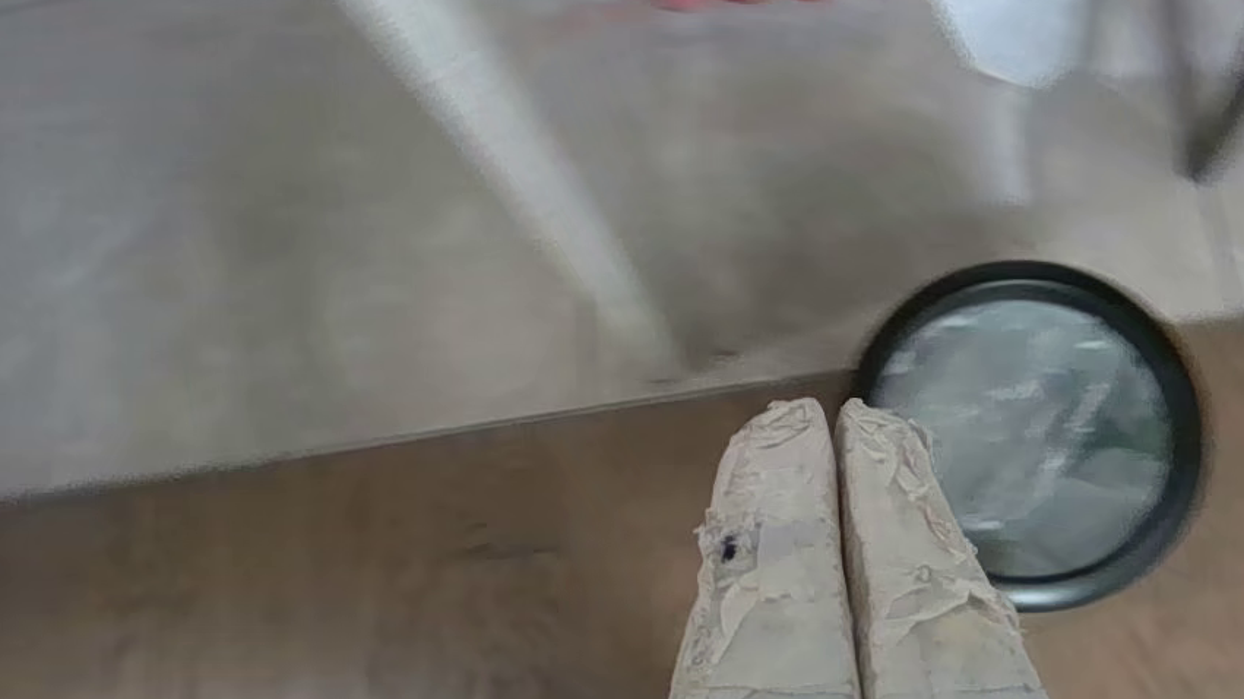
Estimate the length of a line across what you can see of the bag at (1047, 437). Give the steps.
Physical size ~ 16.8 cm
Edge pixels: (966, 311), (1118, 547)
Apparent size = sqrt((1118 - 966)**2 + (547 - 311)**2) = 281 px
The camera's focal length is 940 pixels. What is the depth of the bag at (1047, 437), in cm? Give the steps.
Depth = focal length * physical size / apparent size = 940 * 16.8 / 281 = 56.2 cm
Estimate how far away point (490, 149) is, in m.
0.498
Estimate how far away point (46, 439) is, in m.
1.009
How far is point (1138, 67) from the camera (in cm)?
94.1
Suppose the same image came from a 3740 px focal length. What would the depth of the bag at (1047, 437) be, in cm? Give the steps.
Depth = focal length * physical size / apparent size = 3740 * 16.8 / 281 = 223.6 cm
